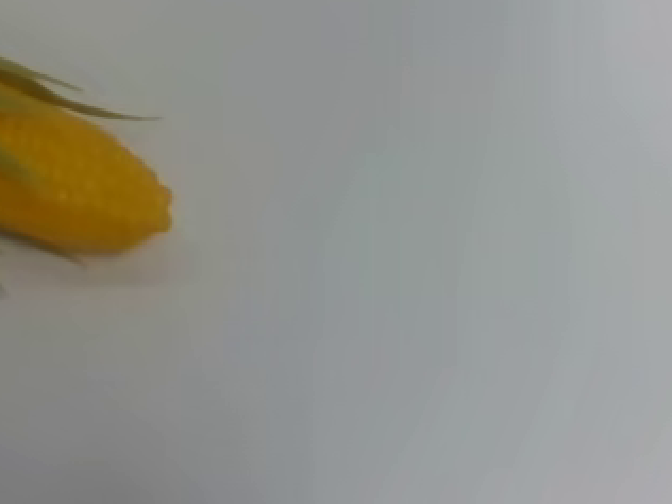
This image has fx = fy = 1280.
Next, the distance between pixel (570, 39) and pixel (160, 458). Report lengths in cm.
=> approx. 18.5 cm
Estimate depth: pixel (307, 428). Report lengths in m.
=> approx. 0.352 m
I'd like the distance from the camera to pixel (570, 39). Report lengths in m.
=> approx. 0.410 m
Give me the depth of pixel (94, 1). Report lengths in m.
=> approx. 0.409 m
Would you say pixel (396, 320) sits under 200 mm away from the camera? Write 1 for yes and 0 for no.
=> 0
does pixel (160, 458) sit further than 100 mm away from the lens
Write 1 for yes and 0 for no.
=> 1
